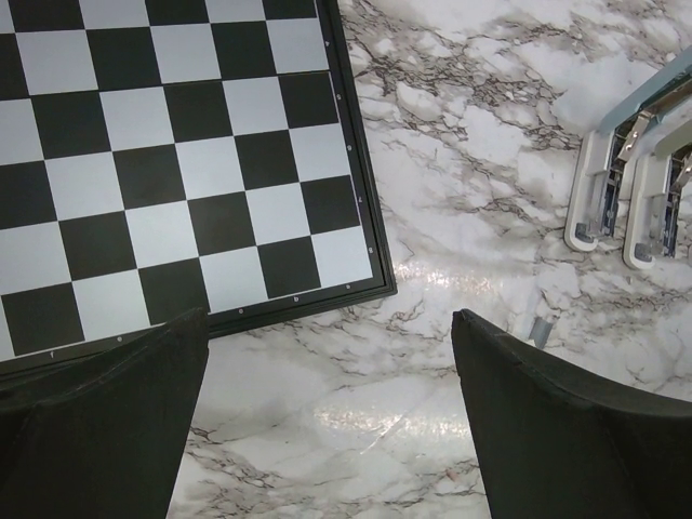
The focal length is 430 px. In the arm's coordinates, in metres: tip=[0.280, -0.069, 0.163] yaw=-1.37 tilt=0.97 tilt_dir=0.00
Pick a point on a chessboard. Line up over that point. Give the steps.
Chessboard: pixel (186, 170)
Going straight down, the gripper lands at: (284, 307)
Error right in the image ~ -0.061 m
Error up in the image ~ 0.084 m
Image right, in the arm's axes = (cos(yaw), sin(yaw)) = (cos(-1.37), sin(-1.37)) = (0.199, -0.980)
Image up, in the arm's axes = (-sin(yaw), cos(yaw)) = (0.980, 0.199)
Move = error right * image right + error up * image up = -0.061 * (0.199, -0.980) + 0.084 * (0.980, 0.199) = (0.070, 0.076) m
Target = tip + move = (0.280, -0.069) + (0.070, 0.076) = (0.350, 0.007) m
Distance to move = sqrt(0.070**2 + 0.076**2) = 0.103 m
Lined up already (within 0.02 m)? 0.103 >= 0.02, so no
